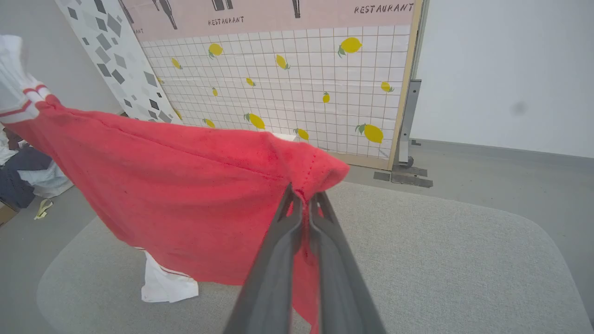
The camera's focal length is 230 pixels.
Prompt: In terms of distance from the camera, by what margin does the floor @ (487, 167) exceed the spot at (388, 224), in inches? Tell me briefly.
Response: I'd say 20.0 inches.

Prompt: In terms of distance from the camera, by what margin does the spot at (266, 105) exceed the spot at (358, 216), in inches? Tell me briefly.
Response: I'd say 23.8 inches.

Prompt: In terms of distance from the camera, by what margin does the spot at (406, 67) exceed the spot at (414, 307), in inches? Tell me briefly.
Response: I'd say 16.5 inches.

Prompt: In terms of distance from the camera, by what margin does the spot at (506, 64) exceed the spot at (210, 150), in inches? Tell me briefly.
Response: I'd say 26.1 inches.

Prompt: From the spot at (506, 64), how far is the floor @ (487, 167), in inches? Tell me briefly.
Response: Roughly 16.6 inches in a straight line.

